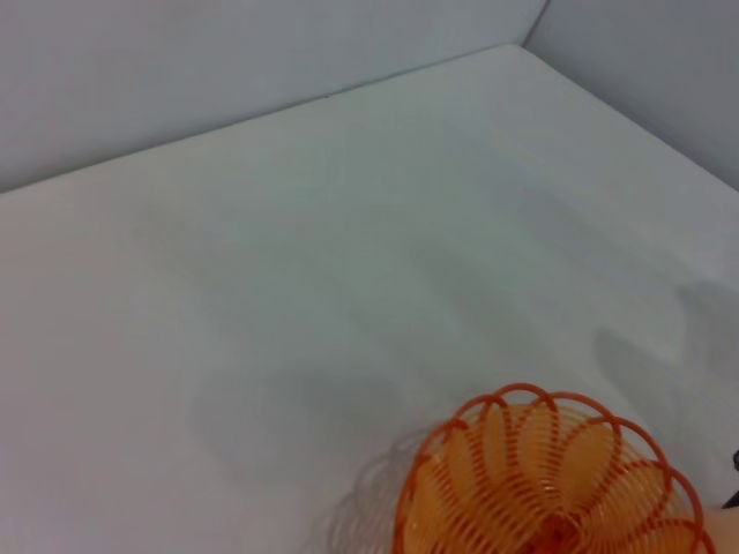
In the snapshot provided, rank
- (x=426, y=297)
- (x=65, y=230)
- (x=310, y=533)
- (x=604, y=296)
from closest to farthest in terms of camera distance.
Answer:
(x=310, y=533) < (x=65, y=230) < (x=426, y=297) < (x=604, y=296)

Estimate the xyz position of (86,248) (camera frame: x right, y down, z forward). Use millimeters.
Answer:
(-146, -17, 374)

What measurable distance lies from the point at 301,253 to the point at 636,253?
12.44 inches

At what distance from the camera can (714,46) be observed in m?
0.75

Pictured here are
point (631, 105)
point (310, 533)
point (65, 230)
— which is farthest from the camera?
point (631, 105)

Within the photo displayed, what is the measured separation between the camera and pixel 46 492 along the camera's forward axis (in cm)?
27.9

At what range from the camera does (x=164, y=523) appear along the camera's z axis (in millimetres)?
288

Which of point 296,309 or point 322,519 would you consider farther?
point 296,309

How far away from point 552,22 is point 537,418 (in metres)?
0.60

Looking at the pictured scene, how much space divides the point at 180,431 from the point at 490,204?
334 millimetres

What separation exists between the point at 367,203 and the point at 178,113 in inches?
5.55

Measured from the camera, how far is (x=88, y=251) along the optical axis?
0.37 metres

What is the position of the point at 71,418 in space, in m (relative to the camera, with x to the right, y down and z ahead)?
(-0.125, 0.059, 0.304)

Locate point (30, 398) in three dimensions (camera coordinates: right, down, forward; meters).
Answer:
(-0.141, 0.051, 0.304)

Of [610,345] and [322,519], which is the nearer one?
[322,519]

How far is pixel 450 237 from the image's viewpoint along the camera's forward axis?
20.20 inches

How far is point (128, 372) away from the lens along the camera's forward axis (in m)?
0.33

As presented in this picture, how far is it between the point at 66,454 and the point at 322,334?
149 millimetres

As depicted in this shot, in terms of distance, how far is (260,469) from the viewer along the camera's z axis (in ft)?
1.05

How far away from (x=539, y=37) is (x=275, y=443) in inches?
26.19

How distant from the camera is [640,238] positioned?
24.53 inches

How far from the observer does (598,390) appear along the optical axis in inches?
17.91

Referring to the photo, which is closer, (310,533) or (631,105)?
(310,533)
